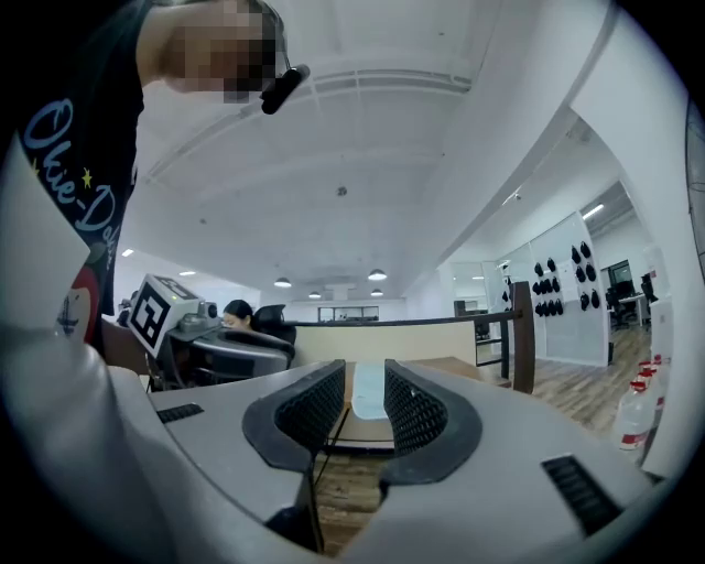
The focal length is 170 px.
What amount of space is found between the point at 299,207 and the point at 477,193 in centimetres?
340.4

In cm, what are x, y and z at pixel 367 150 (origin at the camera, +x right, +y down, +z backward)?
(13.3, -211.3, -231.0)

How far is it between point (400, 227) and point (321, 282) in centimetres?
382.8

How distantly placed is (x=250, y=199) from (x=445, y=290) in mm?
4850

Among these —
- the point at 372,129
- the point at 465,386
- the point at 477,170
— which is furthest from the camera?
the point at 372,129

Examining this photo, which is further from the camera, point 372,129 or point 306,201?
point 306,201

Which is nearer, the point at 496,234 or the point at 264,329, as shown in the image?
the point at 264,329

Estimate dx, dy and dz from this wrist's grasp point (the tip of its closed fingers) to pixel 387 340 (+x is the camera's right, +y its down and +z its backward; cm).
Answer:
(20.7, 38.5, -103.1)

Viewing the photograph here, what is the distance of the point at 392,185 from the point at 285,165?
6.692 ft

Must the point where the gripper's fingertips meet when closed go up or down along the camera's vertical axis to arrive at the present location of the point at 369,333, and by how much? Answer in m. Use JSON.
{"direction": "down", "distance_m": 0.334}

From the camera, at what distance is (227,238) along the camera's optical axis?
398.9 centimetres

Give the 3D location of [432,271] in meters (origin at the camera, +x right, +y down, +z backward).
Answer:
(1.872, -0.209, -4.047)

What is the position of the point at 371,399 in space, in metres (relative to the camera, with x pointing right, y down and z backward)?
(0.048, 0.457, -0.553)

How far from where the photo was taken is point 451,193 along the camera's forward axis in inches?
89.71

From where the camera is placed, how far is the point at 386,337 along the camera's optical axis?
45.07 inches

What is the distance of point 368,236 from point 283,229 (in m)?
2.308

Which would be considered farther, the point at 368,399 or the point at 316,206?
the point at 316,206

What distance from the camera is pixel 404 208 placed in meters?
3.556

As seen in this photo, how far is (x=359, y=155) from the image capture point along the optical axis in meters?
2.404

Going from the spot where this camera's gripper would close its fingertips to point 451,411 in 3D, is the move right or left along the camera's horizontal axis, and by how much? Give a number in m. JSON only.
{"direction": "right", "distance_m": 0.042}

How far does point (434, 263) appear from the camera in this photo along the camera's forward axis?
362.9 cm

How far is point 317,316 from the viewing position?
6305mm

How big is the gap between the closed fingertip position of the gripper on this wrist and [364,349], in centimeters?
112.3

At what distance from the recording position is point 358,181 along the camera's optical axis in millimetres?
2902

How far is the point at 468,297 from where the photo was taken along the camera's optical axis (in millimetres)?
3567

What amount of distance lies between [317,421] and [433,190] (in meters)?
3.709

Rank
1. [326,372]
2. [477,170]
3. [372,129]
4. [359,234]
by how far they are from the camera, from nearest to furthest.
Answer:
1. [326,372]
2. [477,170]
3. [372,129]
4. [359,234]
